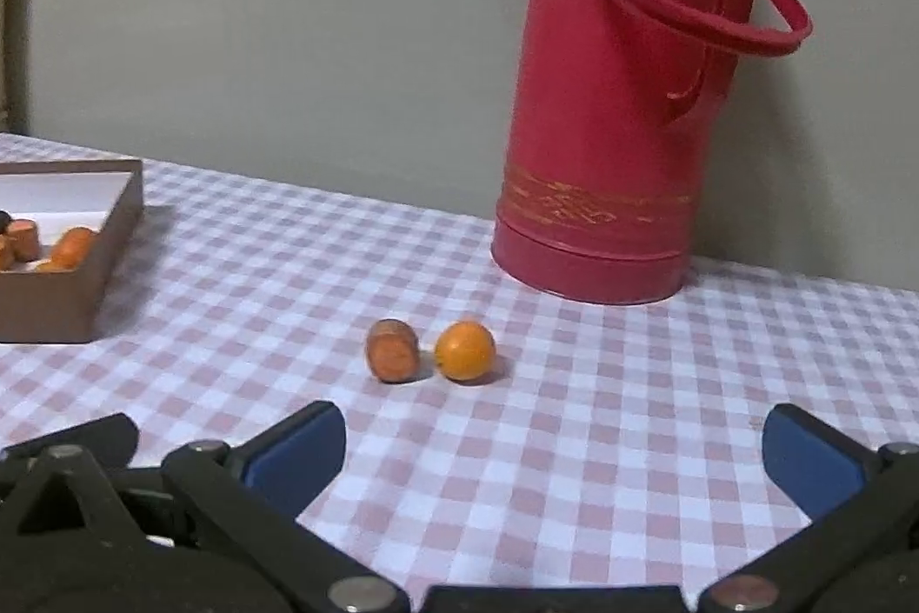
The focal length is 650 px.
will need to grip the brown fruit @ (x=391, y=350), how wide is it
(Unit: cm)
My estimate is 3.0 cm.
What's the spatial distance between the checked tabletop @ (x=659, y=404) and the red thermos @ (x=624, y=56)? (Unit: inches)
Around 8.3 in.
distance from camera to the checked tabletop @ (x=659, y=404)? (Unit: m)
Estimated at 0.348 m.
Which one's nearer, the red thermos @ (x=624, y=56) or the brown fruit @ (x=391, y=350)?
The brown fruit is closer.
